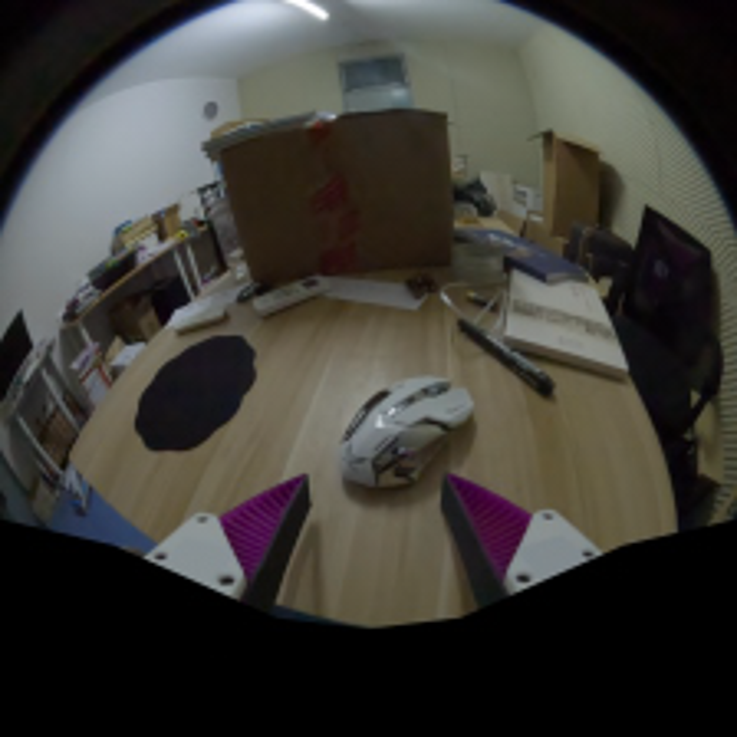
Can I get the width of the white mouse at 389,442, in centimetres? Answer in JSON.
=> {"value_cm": 6.3}
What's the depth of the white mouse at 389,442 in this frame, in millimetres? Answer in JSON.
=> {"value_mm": 195}
